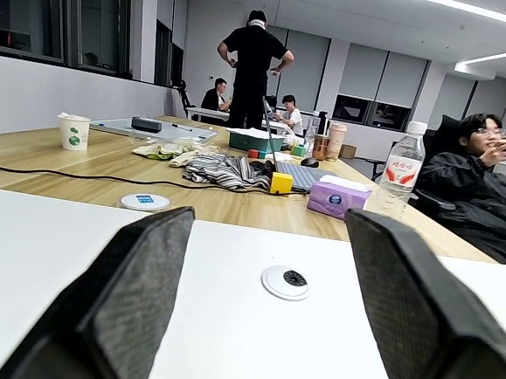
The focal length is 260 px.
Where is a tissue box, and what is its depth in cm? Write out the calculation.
Position in the image: (330, 199)
Opposite edges: (310, 196), (363, 206)
Apparent size = √((363 − 310)² + (206 − 196)²) = 54 px
Physical size ≈ 11.2 cm
Distance = focal length × physical size / apparent size = 260 × 11.2 / 54 = 53.9 cm
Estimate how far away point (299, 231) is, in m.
0.462
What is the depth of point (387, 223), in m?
0.075
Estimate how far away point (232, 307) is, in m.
0.249
